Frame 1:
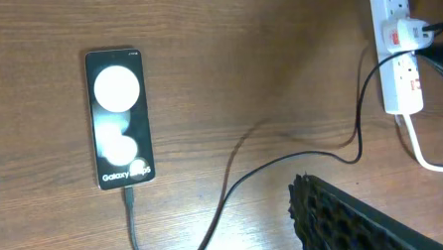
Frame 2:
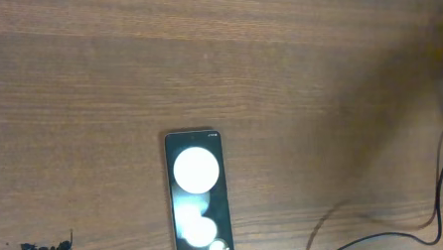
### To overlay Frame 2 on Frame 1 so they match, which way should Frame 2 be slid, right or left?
Left.

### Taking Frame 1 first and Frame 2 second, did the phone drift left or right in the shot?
Right.

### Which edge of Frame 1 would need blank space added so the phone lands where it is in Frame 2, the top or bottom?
Top.

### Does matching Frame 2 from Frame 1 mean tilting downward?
No.

